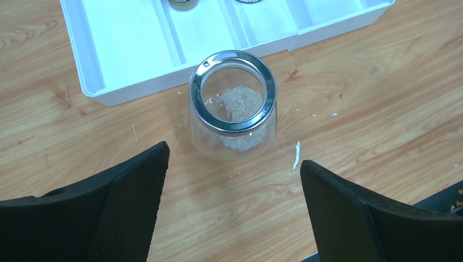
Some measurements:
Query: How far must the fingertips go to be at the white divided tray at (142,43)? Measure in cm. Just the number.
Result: 22.7
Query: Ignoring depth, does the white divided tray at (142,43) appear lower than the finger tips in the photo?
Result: no
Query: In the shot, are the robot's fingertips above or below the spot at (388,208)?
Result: above
